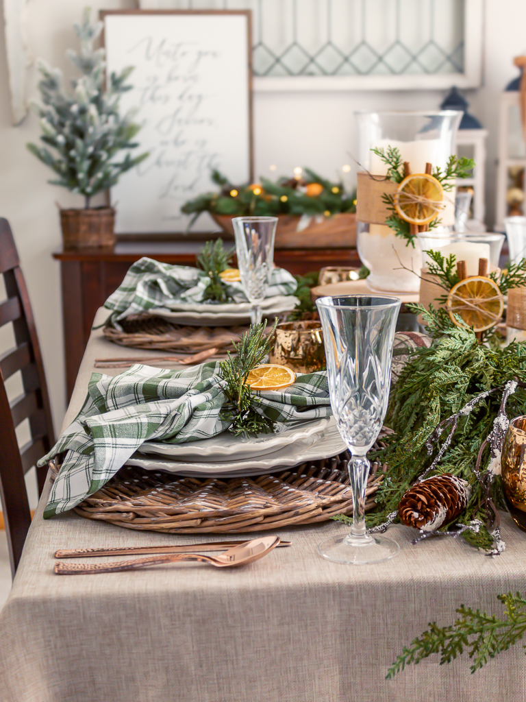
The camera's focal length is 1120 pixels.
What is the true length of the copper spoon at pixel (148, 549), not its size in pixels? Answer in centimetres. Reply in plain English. I'd guess 21.2 cm.
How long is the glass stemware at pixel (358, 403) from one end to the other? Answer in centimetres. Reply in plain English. Best guess, 24.2 cm.
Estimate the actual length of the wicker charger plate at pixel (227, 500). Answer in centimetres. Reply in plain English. Best guess, 28.8 cm.
